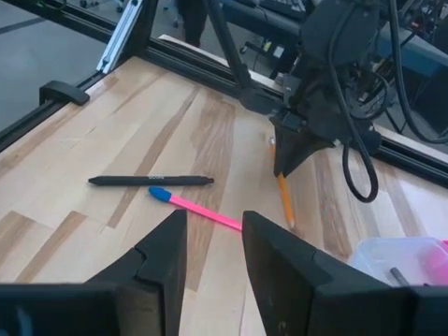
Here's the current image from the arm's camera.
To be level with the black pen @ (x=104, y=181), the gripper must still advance 7.6 inches.
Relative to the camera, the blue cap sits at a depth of 12.8 inches.
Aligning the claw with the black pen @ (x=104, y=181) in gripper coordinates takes 3.8 inches to the left and 2.6 inches down.
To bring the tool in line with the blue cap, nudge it left.
